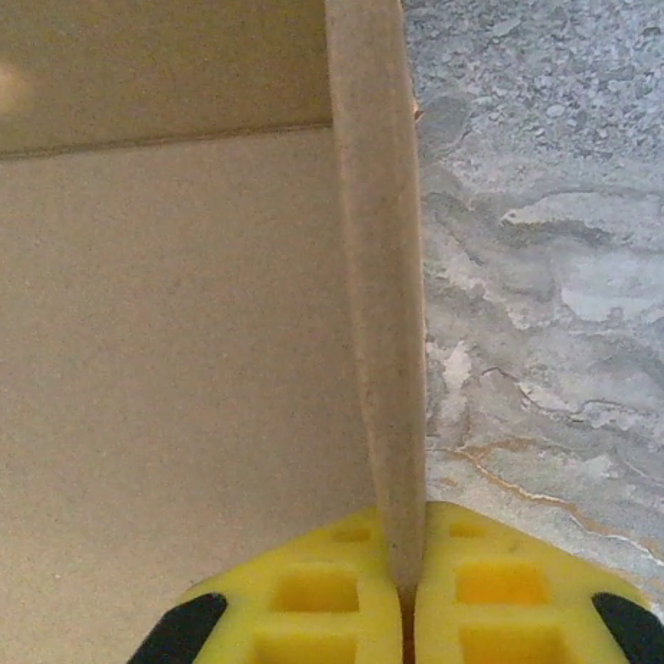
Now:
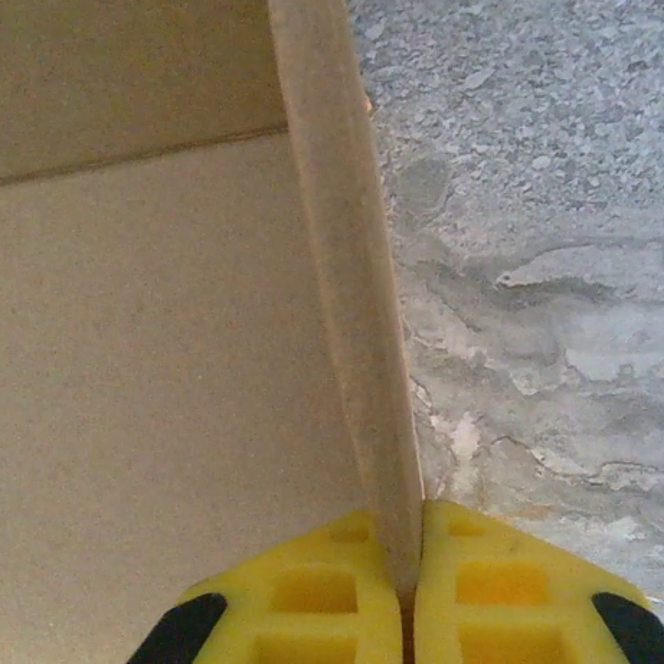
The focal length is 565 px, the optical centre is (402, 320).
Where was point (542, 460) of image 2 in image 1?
[528, 393]
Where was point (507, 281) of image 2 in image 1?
[512, 219]
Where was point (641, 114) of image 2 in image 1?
[651, 75]
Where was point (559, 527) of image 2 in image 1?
[538, 461]
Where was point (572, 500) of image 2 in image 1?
[553, 435]
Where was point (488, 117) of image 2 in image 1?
[511, 64]
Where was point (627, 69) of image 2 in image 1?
[642, 33]
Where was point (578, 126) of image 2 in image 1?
[592, 80]
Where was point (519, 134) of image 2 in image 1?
[537, 83]
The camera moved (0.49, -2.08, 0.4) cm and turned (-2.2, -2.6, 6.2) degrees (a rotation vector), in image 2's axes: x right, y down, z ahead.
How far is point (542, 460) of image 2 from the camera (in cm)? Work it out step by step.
Same point in image 1: (528, 393)
Lens distortion: small
With the camera's turn undone = (528, 393) rotated by (2.2, 2.6, -6.2) degrees = (561, 356)
Shift in y = 356 - 460 = -104 px
Pixels from centre = 356 - 320 = 36 px
Depth = (focal length * move down - pixels from centre * move ahead) / shift = (565 * (-2.08) - 36 * 0.4) / (-104) = (-1175.2 - 14.4) / (-104) = -1189.6 / (-104) = 11.4 cm
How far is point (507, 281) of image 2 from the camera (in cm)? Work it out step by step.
Same point in image 1: (512, 219)
Lens distortion: small
With the camera's turn undone = (512, 219) rotated by (2.2, 2.6, -6.2) degrees = (527, 182)
Shift in y = 182 - 281 = -99 px
Pixels from centre = 182 - 320 = -138 px
Depth = (focal length * move down - pixels from centre * move ahead) / shift = (565 * (-2.08) - (-138) * 0.4) / (-99) = (-1175.2 - (-55.2)) / (-99) = -1120 / (-99) = 11.3 cm
